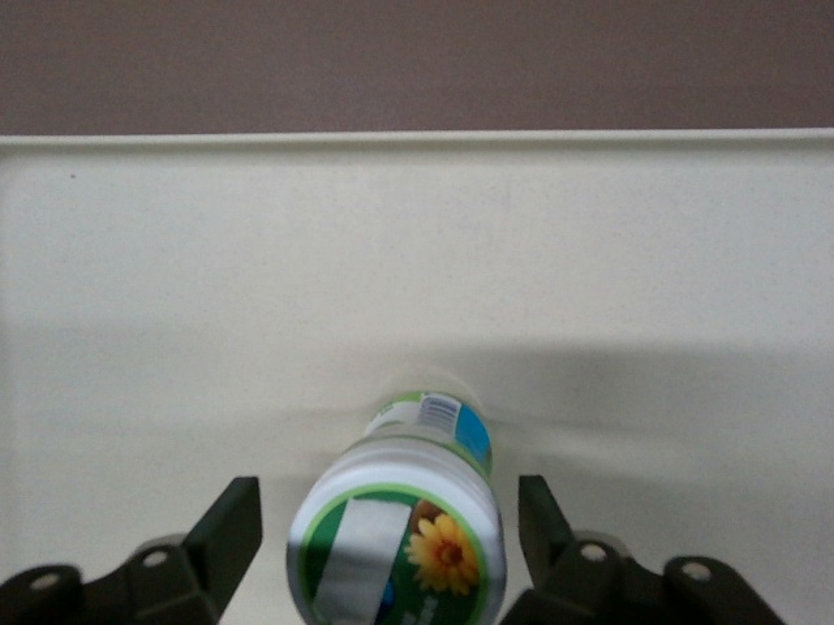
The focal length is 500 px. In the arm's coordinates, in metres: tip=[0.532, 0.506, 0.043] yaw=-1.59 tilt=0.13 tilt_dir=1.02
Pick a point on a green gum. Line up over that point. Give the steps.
Green gum: pixel (398, 547)
Spot straight below the gripper: (391, 485)
Gap right in the picture ≈ 0.009 m
Gap up in the picture ≈ 0.000 m
Picture right, in the arm's axes = (cos(yaw), sin(yaw)) = (cos(-1.59), sin(-1.59)) = (-0.019, -1.000)
Picture up, in the arm's axes = (-sin(yaw), cos(yaw)) = (1.000, -0.019)
Move = gap right × picture right + gap up × picture up = 0.009 × (-0.019, -1.000) + 0.000 × (1.000, -0.019) = (0.000, -0.009) m
New position = tip + move = (0.532, 0.506) + (0.000, -0.009) = (0.532, 0.497) m
Length of the move = √(0.000² + (-0.009)²) = 0.009 m
Lined up before moving (within 0.02 m)? 0.009 < 0.02, so yes
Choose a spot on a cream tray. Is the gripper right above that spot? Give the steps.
Cream tray: pixel (197, 261)
Spot straight below the gripper: (391, 485)
Gap right in the picture ≈ -0.087 m
Gap up in the picture ≈ 0.073 m
Picture right, in the arm's axes = (cos(yaw), sin(yaw)) = (cos(-1.59), sin(-1.59)) = (-0.019, -1.000)
Picture up, in the arm's axes = (-sin(yaw), cos(yaw)) = (1.000, -0.019)
Move = gap right × picture right + gap up × picture up = -0.087 × (-0.019, -1.000) + 0.073 × (1.000, -0.019) = (0.075, 0.086) m
New position = tip + move = (0.532, 0.506) + (0.075, 0.086) = (0.607, 0.592) m
Length of the move = √(0.075² + 0.086²) = 0.114 m
Lined up (within 0.02 m)? 0.114 ≥ 0.02, so no
